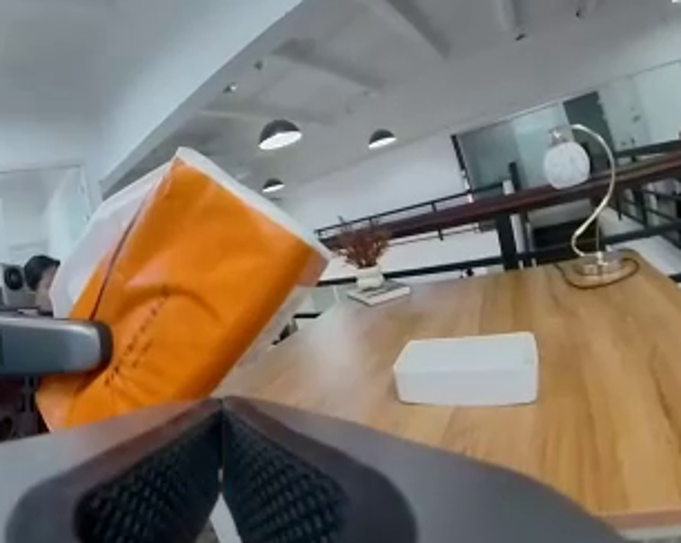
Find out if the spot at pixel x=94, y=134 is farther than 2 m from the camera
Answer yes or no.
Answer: yes
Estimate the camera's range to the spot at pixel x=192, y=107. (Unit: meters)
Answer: Its depth is about 2.219 m.
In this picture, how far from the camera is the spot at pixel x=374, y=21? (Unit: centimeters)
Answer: 431.4 cm from the camera.
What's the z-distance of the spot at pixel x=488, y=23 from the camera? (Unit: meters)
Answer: 5.005 m or so.
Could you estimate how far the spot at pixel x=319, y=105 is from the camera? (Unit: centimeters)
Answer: About 608.8 cm from the camera.
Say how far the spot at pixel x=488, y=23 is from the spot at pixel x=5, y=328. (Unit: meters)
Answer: About 6.985 m apart.
